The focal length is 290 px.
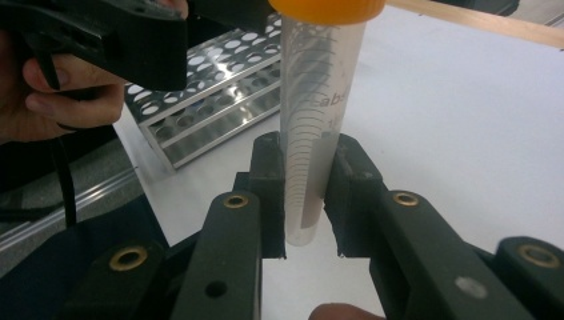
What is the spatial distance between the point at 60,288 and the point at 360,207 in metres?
0.316

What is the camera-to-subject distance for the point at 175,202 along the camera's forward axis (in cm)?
28.1

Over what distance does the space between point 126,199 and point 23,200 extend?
0.417m

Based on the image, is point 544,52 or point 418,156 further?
point 544,52

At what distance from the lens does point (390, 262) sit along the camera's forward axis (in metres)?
0.072

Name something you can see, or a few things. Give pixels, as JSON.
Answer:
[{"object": "orange cap", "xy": [328, 8]}]

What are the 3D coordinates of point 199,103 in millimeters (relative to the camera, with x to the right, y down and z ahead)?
(-85, -58, 297)

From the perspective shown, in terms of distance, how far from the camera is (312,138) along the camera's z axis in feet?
0.250

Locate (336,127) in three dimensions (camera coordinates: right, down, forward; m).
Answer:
(0.014, -0.009, 0.076)

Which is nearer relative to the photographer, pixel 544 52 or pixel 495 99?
pixel 495 99

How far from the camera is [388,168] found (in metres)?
0.271

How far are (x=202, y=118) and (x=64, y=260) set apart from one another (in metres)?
0.200

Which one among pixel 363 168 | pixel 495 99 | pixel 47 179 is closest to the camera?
pixel 363 168

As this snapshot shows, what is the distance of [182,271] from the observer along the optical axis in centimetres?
6.7

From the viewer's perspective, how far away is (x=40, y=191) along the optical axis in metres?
1.164

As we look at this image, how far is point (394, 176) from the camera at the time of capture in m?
0.264

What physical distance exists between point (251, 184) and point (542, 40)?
0.531 meters

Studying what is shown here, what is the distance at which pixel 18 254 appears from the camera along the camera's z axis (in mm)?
1032
